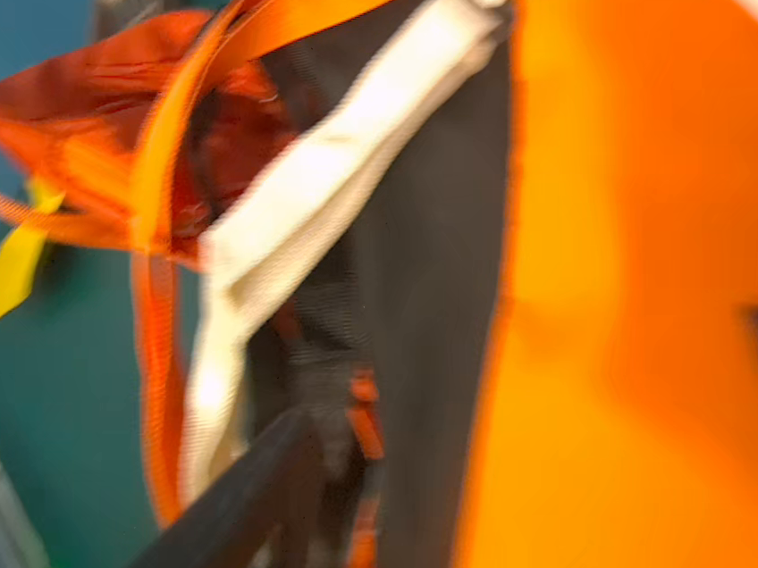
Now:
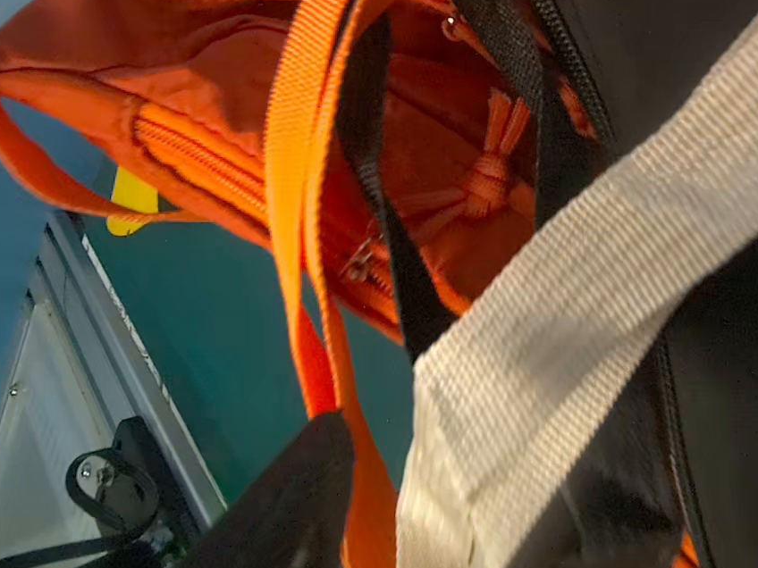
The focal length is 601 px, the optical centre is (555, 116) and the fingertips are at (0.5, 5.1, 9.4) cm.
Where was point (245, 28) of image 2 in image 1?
[135, 105]
